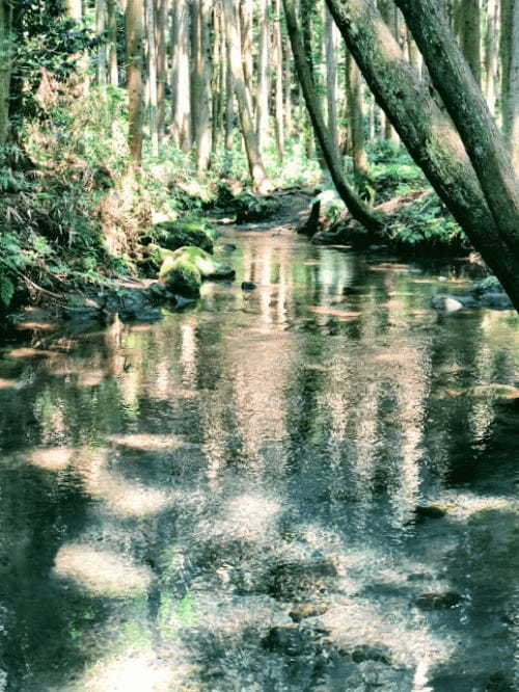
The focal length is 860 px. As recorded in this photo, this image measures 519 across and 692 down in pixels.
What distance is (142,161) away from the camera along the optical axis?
754 inches

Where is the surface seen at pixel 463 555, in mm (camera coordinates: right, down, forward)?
(1137, 1166, 4793)

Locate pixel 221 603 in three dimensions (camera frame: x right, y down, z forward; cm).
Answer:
(-19, 128, 428)

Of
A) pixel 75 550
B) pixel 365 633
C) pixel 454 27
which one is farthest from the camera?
pixel 454 27

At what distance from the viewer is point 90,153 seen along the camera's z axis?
14508 mm

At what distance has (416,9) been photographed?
5996 mm

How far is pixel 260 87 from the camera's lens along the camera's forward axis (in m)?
40.2

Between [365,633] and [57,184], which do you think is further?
[57,184]

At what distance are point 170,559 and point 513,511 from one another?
218 cm

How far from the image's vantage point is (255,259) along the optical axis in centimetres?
1902

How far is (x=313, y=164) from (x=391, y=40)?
33.2 m

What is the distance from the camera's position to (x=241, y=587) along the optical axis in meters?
4.45

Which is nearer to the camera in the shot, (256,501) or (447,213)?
(256,501)

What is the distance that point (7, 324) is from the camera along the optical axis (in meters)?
11.5

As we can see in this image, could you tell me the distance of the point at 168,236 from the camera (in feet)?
56.5

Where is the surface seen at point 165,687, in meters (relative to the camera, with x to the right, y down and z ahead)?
(-0.39, 1.41, 3.55)

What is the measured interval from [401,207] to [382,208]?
70cm

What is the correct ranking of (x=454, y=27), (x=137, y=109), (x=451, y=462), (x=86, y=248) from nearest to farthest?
(x=451, y=462)
(x=86, y=248)
(x=137, y=109)
(x=454, y=27)

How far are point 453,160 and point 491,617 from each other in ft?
12.3

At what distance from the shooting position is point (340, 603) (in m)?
4.27

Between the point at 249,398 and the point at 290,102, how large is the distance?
173ft

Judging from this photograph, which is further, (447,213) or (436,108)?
(447,213)

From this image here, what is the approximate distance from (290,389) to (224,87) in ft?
134
